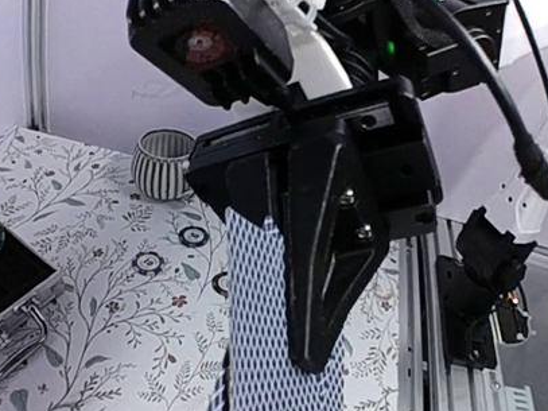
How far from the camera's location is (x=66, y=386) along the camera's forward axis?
38.5cm

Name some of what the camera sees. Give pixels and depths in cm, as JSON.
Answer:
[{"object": "small ribbed bowl", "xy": [163, 165], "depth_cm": 59.9}]

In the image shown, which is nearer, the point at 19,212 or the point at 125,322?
the point at 125,322

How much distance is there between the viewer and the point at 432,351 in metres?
0.500

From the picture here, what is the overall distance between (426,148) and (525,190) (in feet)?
1.097

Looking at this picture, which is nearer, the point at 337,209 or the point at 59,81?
the point at 337,209

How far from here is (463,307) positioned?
0.537 metres

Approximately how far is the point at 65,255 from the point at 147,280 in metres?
0.112

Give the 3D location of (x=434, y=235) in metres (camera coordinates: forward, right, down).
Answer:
(0.706, 0.257, 0.047)

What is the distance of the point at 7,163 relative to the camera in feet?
2.141

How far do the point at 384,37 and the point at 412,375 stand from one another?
37.5cm

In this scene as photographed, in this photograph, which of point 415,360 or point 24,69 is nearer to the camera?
point 415,360

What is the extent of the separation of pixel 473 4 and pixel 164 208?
49.6 cm

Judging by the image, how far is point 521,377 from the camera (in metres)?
0.478

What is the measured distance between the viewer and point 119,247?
1.817 feet

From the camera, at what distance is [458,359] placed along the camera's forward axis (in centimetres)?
48.6

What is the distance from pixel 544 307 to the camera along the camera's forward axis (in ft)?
1.951

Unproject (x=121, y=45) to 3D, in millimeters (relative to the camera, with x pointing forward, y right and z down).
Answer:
(703, -254, -264)
